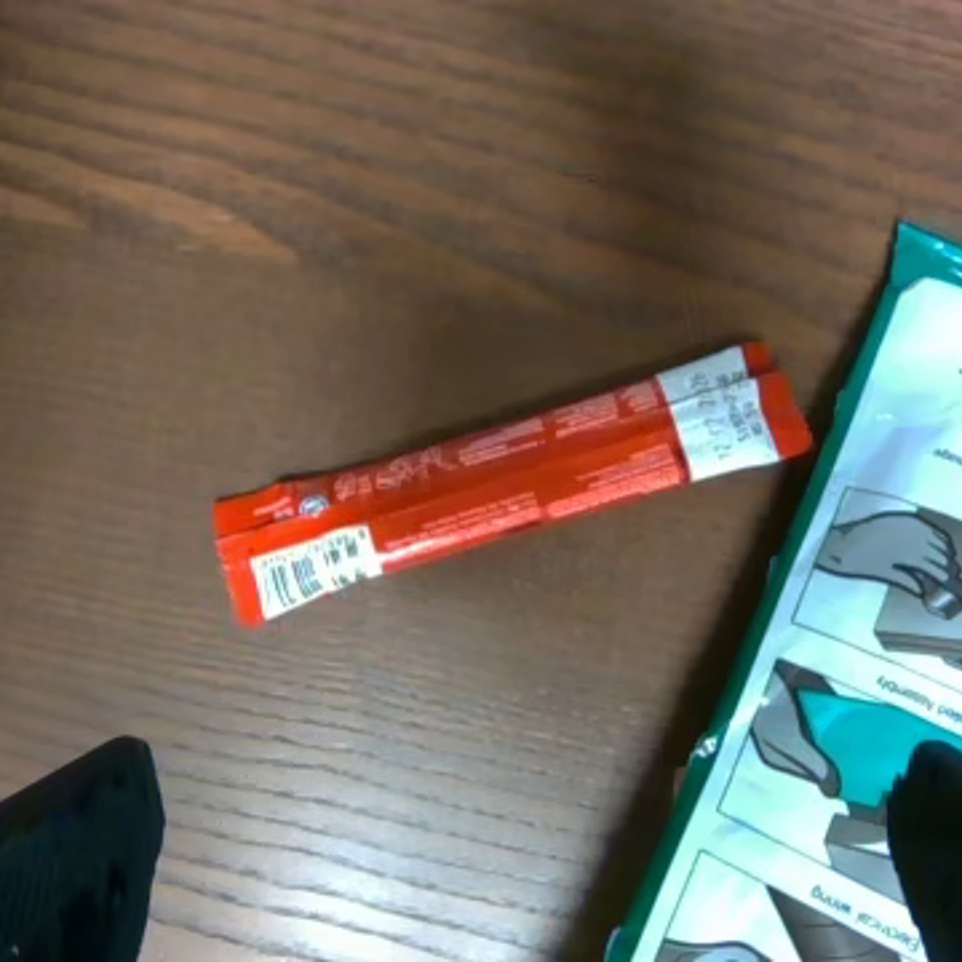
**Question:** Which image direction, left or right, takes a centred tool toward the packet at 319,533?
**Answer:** left

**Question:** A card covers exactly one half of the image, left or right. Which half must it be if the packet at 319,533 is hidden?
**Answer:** left

